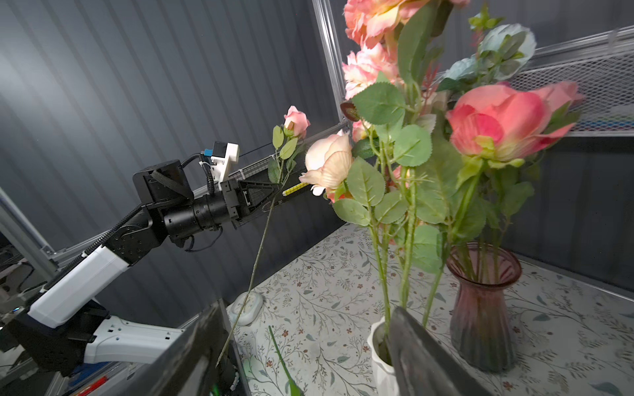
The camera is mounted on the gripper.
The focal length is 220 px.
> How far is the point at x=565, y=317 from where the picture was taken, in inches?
18 inches
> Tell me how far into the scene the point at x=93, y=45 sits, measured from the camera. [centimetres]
55 centimetres
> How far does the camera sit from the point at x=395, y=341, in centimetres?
8 centimetres
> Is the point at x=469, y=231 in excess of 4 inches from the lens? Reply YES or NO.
YES
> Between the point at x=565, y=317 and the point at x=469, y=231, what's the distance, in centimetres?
46 centimetres
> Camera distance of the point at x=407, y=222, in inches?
10 inches
